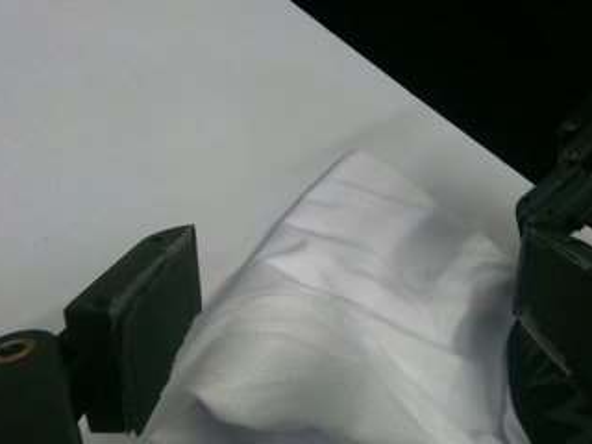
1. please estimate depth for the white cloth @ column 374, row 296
20.0 centimeters
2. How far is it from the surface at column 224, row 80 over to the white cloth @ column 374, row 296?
18.8 centimeters
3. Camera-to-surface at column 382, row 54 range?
49.8 centimeters
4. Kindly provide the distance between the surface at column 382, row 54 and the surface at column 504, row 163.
20.7 centimeters
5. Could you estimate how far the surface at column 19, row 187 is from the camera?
16.6 centimeters
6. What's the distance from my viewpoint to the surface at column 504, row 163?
40.4 centimeters
